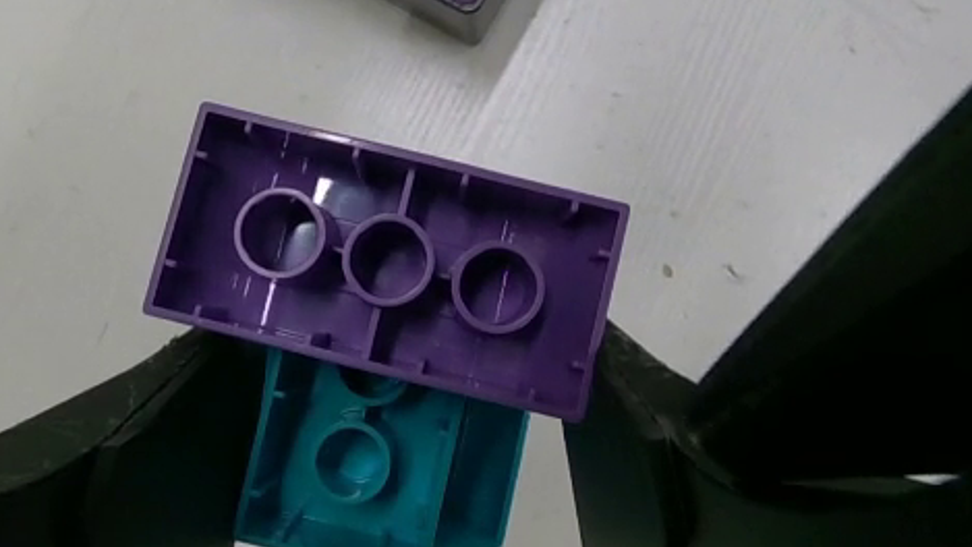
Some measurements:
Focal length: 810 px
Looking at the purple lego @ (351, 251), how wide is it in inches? Best guess: 1.2 inches.
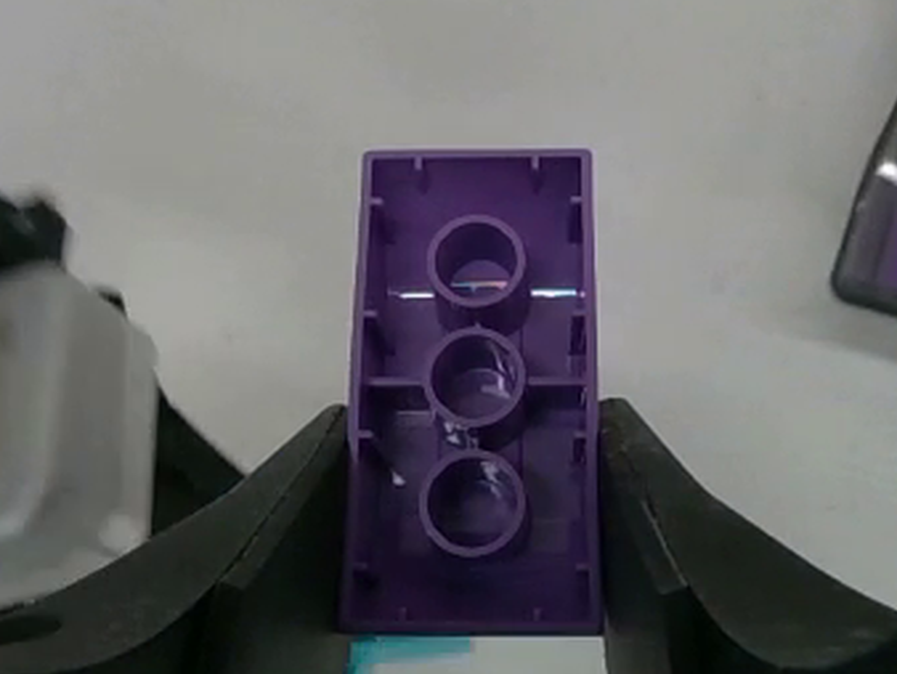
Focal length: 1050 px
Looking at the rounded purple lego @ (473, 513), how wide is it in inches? Best guess: 0.5 inches.
